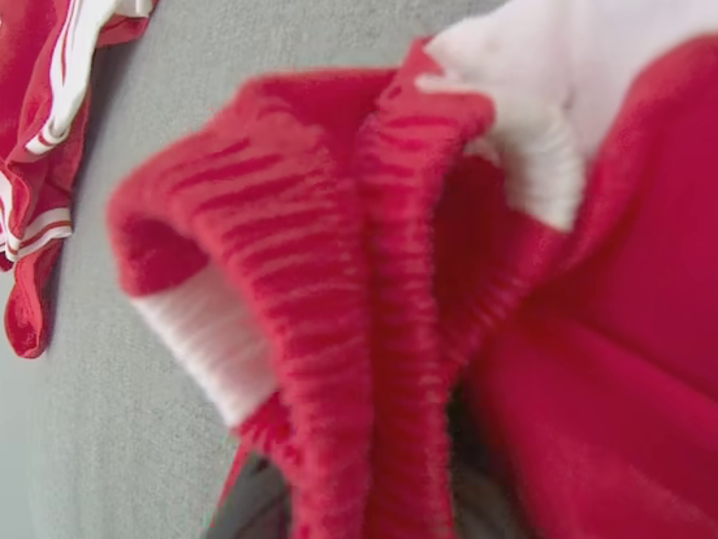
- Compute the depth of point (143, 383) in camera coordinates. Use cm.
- 26.4 cm.
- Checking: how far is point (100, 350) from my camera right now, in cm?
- 31.3 cm.
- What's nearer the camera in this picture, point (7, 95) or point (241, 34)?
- Point (241, 34).
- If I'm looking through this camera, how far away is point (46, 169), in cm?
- 36.8 cm.
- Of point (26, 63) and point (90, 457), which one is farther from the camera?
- Point (26, 63).
